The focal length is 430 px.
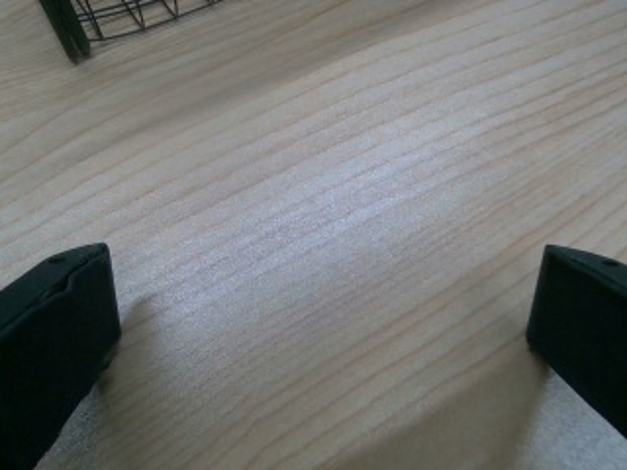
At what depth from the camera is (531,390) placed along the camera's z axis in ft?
0.312

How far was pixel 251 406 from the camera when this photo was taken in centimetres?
8.9

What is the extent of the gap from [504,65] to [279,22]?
0.074 m

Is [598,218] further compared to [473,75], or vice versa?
[473,75]

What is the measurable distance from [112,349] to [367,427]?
0.058 metres

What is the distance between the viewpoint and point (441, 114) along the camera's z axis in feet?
0.422

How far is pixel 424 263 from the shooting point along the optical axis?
10.7 cm

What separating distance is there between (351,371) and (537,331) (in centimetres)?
4.0

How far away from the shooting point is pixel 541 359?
9.8cm

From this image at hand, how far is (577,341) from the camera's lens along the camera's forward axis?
7.9 centimetres

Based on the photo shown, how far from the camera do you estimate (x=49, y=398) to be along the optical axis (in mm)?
61

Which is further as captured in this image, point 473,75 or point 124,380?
point 473,75

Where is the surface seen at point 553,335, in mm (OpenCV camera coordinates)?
(45, 19, 84)

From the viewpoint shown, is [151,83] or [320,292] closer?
[320,292]

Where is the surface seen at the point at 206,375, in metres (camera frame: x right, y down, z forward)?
(-0.023, 0.030, 0.090)

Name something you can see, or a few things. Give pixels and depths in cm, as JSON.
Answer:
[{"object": "basket", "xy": [118, 20], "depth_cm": 13.8}]

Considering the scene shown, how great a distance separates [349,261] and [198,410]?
0.158ft

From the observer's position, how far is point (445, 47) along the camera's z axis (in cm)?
14.2
